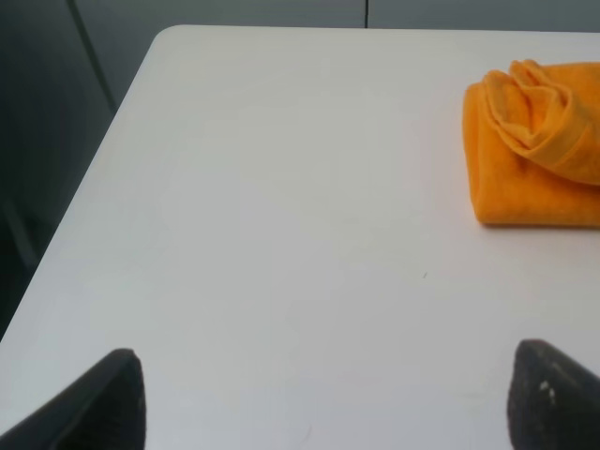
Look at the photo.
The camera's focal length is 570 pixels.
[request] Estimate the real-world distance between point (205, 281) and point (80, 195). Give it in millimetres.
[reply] 155 mm
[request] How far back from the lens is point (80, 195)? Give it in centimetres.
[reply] 50.6 cm
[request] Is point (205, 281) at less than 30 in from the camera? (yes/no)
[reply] yes
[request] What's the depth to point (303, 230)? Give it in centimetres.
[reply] 46.9 cm
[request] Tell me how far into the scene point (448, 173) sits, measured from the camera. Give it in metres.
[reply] 0.503 m
